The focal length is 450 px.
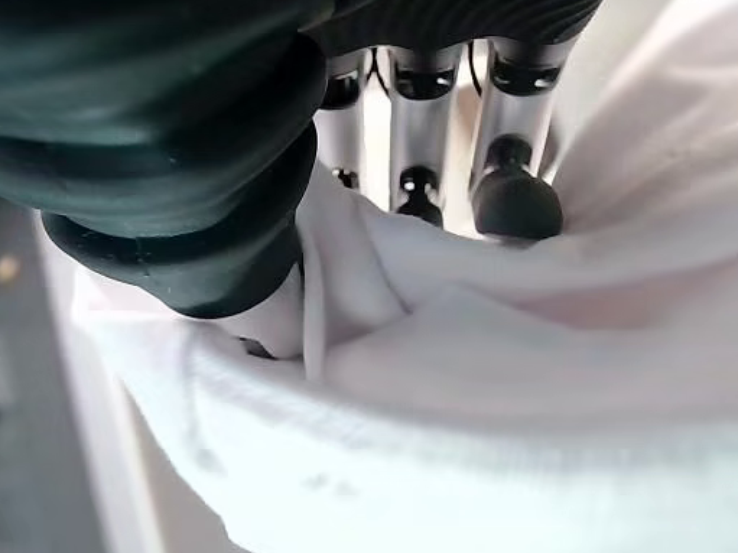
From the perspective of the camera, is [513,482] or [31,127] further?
[513,482]

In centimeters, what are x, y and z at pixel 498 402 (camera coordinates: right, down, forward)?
(2.6, 2.5, 9.1)

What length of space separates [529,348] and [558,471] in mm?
30

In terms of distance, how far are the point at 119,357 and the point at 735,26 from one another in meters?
0.199

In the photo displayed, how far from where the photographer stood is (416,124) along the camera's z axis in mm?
123

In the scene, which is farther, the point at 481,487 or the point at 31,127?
the point at 481,487

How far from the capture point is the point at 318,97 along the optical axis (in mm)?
76

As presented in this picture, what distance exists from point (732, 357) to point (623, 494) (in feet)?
0.149

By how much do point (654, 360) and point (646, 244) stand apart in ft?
0.122

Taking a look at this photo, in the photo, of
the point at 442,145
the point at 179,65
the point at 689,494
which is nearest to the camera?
the point at 179,65

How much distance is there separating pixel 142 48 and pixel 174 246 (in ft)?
0.102

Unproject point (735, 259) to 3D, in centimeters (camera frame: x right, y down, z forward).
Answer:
(9.8, -0.4, 12.6)

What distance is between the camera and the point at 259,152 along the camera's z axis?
64 millimetres

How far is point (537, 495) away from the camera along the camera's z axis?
84mm

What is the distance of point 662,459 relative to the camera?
0.290 ft

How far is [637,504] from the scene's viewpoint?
3.58 inches

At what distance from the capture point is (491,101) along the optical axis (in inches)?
5.44

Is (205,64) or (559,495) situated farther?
(559,495)

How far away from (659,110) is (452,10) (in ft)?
0.357

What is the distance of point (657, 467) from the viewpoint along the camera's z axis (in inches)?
3.48

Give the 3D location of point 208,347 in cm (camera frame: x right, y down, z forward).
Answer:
(-2.9, 1.3, 8.2)

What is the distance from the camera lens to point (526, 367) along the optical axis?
0.103 metres

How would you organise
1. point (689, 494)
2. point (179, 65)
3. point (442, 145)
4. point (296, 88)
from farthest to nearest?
point (442, 145)
point (689, 494)
point (296, 88)
point (179, 65)
